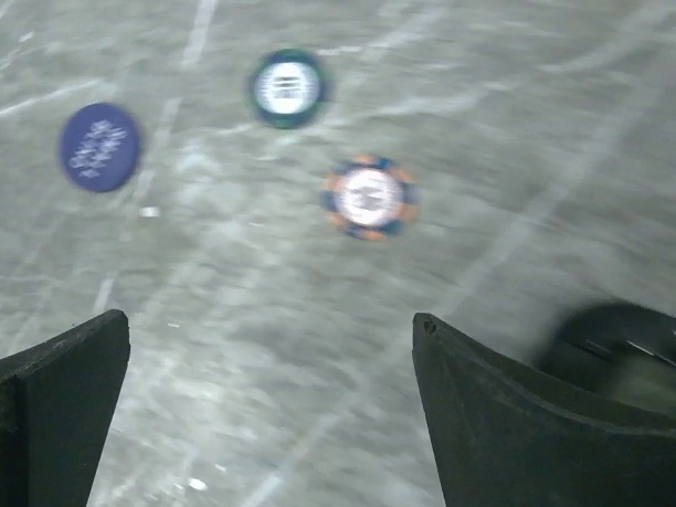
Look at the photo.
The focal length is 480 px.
Question: Do you have the orange-and-blue chip in sight?
Answer: Yes

Question: What's the actual width across the teal chip (centimeters)? A rough figure will do.
Answer: 4 centimeters

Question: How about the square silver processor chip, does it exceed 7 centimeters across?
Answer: Not in frame

